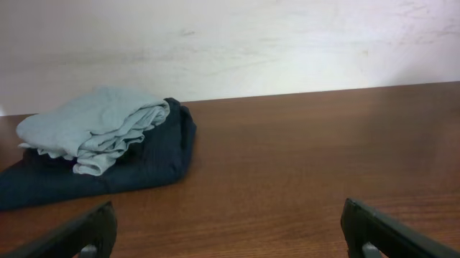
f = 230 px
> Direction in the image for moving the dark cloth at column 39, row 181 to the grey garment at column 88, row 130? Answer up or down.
Up
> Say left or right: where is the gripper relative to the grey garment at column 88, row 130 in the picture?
Right
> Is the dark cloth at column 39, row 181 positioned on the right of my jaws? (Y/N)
N
